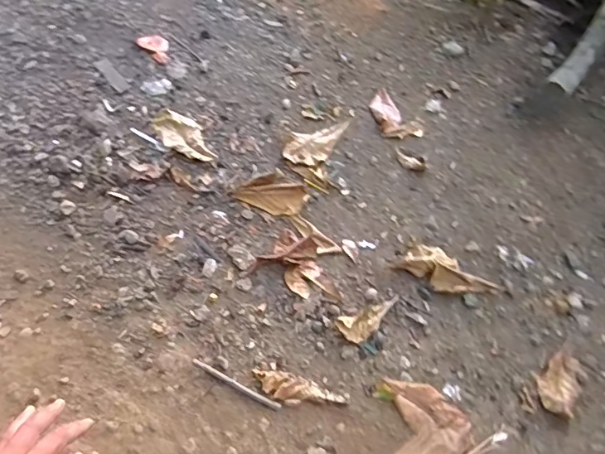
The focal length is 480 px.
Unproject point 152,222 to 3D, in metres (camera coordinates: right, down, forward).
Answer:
(-0.438, -0.013, 1.407)

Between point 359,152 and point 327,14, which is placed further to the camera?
point 327,14

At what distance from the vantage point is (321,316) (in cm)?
127.0

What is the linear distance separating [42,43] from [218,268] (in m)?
1.093

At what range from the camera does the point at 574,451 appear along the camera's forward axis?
114.8 cm

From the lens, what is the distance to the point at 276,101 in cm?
169.7

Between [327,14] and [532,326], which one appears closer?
[532,326]

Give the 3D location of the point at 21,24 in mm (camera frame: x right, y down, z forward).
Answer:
(-1021, -735, 1753)

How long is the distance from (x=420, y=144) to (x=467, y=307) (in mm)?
600

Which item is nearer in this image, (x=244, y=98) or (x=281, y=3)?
(x=244, y=98)

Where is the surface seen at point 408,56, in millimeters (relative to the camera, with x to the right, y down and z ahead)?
(421, -678, 1924)

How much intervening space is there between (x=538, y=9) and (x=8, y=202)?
7.055ft

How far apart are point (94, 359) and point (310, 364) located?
21.26 inches

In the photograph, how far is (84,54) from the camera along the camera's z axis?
1692 mm

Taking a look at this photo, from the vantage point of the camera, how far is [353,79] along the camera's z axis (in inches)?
72.00

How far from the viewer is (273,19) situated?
1.996 m

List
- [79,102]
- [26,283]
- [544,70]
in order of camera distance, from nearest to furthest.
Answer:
[26,283], [79,102], [544,70]

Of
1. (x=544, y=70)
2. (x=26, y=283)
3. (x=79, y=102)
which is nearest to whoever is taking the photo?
(x=26, y=283)

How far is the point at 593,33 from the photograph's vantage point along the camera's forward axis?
1802mm

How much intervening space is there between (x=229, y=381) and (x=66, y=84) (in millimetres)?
1146

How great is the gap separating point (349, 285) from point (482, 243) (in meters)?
0.435

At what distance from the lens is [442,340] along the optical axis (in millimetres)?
1279

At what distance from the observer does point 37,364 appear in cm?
119.1
